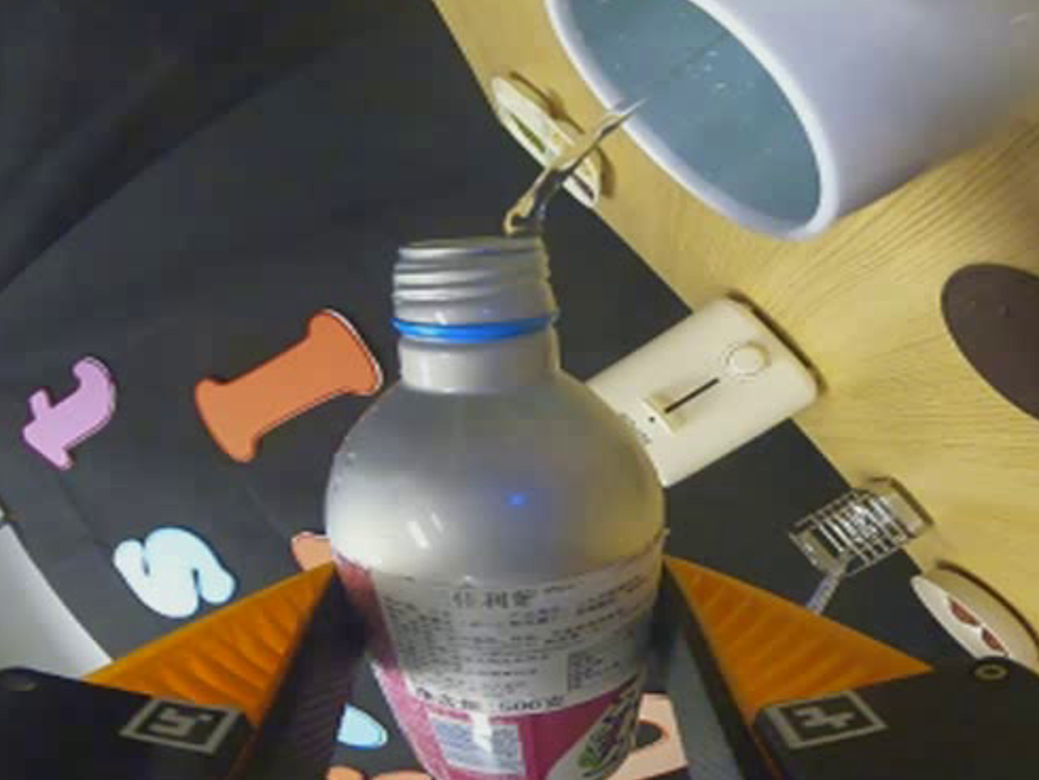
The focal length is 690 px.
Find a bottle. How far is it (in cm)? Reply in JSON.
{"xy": [490, 494], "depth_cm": 10.1}
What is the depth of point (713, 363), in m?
0.426
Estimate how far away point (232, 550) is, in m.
0.786
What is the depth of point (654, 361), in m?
0.455
